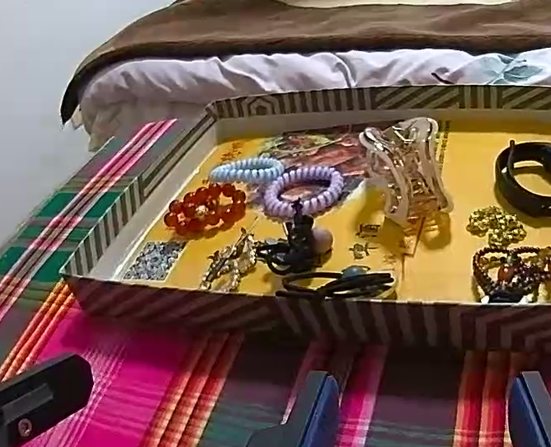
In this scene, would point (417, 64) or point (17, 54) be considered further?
point (17, 54)

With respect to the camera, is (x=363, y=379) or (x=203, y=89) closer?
(x=363, y=379)

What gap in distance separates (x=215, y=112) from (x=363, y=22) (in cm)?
47.4

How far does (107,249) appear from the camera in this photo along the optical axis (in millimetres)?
337

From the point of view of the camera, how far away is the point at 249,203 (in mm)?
357

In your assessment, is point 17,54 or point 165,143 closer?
point 165,143

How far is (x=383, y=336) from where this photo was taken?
22.5 cm

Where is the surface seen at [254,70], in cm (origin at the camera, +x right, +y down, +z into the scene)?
(-4.1, -23.6, 77.2)

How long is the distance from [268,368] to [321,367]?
2.7cm

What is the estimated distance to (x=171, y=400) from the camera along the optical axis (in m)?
0.242

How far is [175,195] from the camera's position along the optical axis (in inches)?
15.97

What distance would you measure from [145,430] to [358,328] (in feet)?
0.385

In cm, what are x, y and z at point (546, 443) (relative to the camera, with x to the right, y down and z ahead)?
(4.8, 4.1, 7.7)

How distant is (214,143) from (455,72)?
1.169 feet

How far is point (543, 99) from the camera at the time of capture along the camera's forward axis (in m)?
0.341

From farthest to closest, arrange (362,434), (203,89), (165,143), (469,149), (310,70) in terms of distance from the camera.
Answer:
(203,89) → (310,70) → (165,143) → (469,149) → (362,434)

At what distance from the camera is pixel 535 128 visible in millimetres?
347

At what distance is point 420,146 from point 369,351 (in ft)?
0.402

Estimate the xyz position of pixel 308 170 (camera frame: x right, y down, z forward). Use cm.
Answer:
(2.2, -3.7, 35.7)

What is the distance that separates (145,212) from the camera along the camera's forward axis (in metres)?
0.375

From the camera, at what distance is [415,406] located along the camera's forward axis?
0.202 m

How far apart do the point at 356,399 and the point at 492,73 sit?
536 mm

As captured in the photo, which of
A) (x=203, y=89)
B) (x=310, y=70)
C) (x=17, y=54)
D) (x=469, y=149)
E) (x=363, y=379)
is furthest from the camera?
(x=17, y=54)
